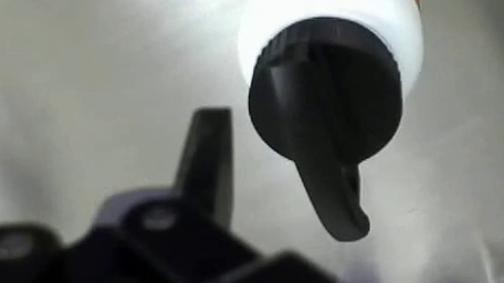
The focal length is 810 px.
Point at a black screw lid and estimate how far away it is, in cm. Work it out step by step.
Pixel: (325, 82)
Edges: (247, 101), (386, 142)
Size in pixels = √((386 - 247)² + (142 - 101)²) = 145 px
Actual size ≈ 6.2 cm
Depth = focal length × actual size / size in pixels = 810 × 6.2 / 145 = 34.6 cm
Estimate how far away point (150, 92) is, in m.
0.65
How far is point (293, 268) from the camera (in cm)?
9.7
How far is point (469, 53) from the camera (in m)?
0.61
